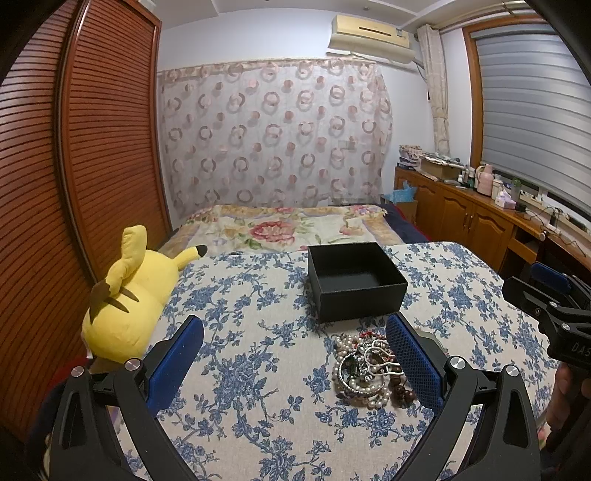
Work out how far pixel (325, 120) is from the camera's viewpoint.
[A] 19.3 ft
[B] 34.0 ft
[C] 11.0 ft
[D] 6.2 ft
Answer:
D
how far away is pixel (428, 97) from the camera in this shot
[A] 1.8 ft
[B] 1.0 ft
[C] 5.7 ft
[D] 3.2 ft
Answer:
C
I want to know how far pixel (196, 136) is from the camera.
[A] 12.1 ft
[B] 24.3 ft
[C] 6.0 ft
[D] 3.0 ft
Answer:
C
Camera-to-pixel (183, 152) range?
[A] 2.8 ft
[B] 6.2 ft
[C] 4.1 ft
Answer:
B
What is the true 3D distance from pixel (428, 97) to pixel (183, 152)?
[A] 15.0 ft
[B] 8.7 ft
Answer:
B
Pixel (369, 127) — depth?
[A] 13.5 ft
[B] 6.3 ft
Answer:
B
